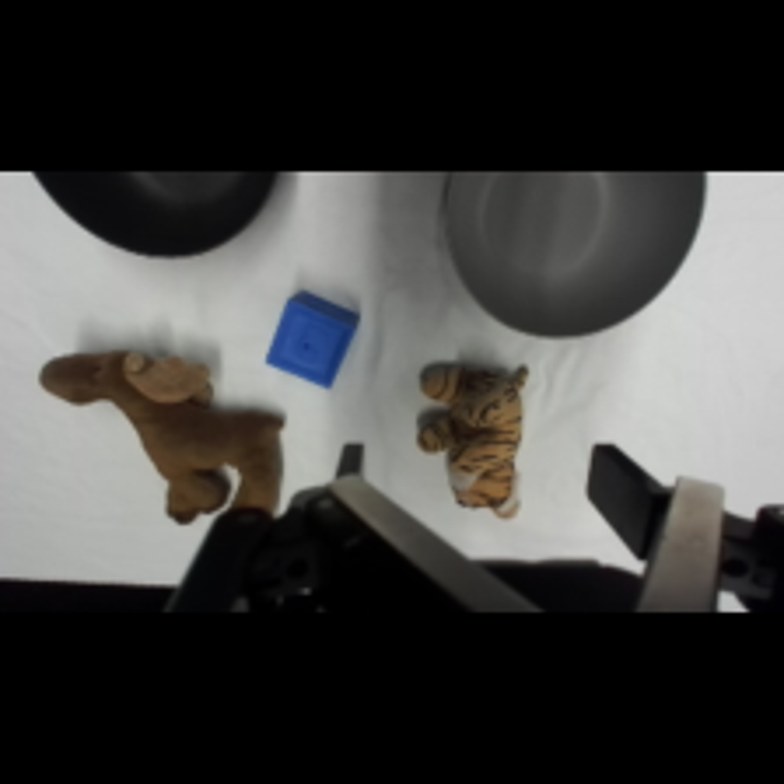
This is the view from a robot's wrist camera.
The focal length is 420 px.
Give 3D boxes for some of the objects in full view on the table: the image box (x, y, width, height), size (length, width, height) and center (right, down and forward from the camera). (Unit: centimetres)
1. brown plush toy: [42, 354, 242, 171]; [18.3, 13.5, 6.0]; [-17.6, 3.3, 37.7] cm
2. tiger plush toy: [420, 368, 108, 150]; [13.3, 9.2, 7.8]; [7.2, 5.0, 37.7] cm

